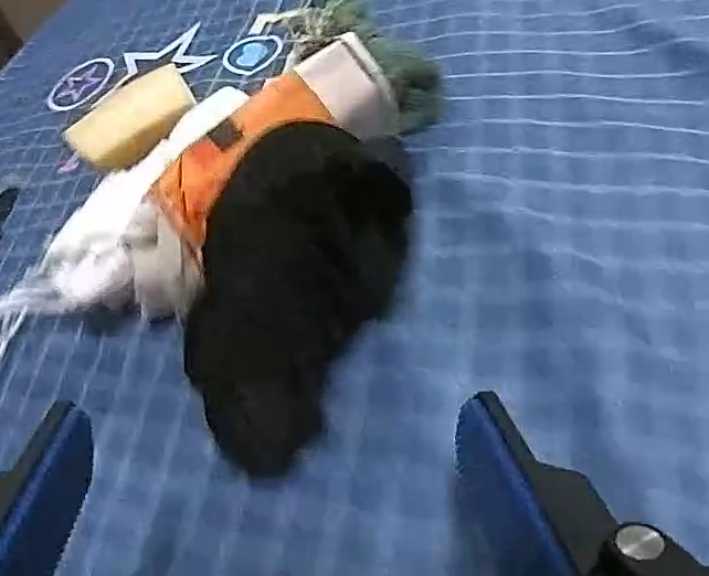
From this vantage point, how far off is the surface at (53, 384)?
0.197 m
Compare the depth of the surface at (223, 20) and the surface at (569, 244); which is closer to the camera?
The surface at (569, 244)
depth of the blue checked desk at (658, 291)
0.157 m
Which has more distance from the camera: the surface at (708, 34) or the surface at (218, 492)?
The surface at (708, 34)
depth check: the surface at (442, 220) beyond the surface at (648, 457)? Answer yes or no.
Yes
Q: distance between the surface at (648, 457) and the blue checked desk at (658, 291)?
0.044 m
